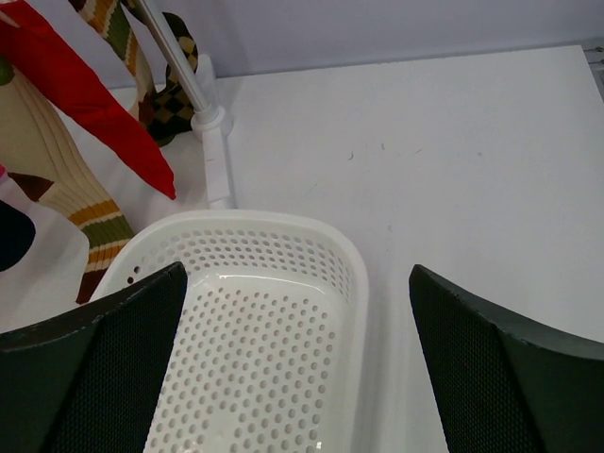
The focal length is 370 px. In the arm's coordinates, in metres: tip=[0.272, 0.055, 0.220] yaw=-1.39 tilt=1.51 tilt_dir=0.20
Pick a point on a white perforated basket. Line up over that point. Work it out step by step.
White perforated basket: pixel (262, 375)
Where the gripper would land: (344, 364)
Error right in the image ≈ -0.084 m
Error up in the image ≈ 0.014 m, ignoring height (the point only appears below the landing spot because of the viewpoint)
Image right, in the arm's axes = (cos(yaw), sin(yaw)) = (cos(-1.39), sin(-1.39)) = (0.180, -0.984)
Image up, in the arm's axes = (-sin(yaw), cos(yaw)) = (0.984, 0.180)
Move = error right · image right + error up · image up = -0.084 · (0.180, -0.984) + 0.014 · (0.984, 0.180) = (-0.001, 0.085) m
Goal = tip + move = (0.272, 0.055) + (-0.001, 0.085) = (0.271, 0.140) m
Distance to move = √((-0.001)² + 0.085²) = 0.085 m
Already lined up (within 0.02 m)? 0.085 ≥ 0.02, so no
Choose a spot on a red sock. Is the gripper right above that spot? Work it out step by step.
Red sock: pixel (39, 52)
Where the gripper would land: (344, 364)
Error right in the image ≈ -0.227 m
Error up in the image ≈ 0.230 m
Image right, in the arm's axes = (cos(yaw), sin(yaw)) = (cos(-1.39), sin(-1.39)) = (0.180, -0.984)
Image up, in the arm's axes = (-sin(yaw), cos(yaw)) = (0.984, 0.180)
Move = error right · image right + error up · image up = -0.227 · (0.180, -0.984) + 0.230 · (0.984, 0.180) = (0.185, 0.265) m
Goal = tip + move = (0.272, 0.055) + (0.185, 0.265) = (0.457, 0.320) m
Distance to move = √(0.185² + 0.265²) = 0.323 m
Lined up (within 0.02 m)? 0.323 ≥ 0.02, so no
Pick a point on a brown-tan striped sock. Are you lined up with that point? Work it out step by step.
Brown-tan striped sock: pixel (41, 158)
Where the gripper would land: (344, 364)
Error right in the image ≈ -0.292 m
Error up in the image ≈ 0.203 m
Image right, in the arm's axes = (cos(yaw), sin(yaw)) = (cos(-1.39), sin(-1.39)) = (0.180, -0.984)
Image up, in the arm's axes = (-sin(yaw), cos(yaw)) = (0.984, 0.180)
Move = error right · image right + error up · image up = -0.292 · (0.180, -0.984) + 0.203 · (0.984, 0.180) = (0.147, 0.324) m
Goal = tip + move = (0.272, 0.055) + (0.147, 0.324) = (0.419, 0.379) m
Distance to move = √(0.147² + 0.324²) = 0.356 m
Lined up (within 0.02 m)? 0.356 ≥ 0.02, so no
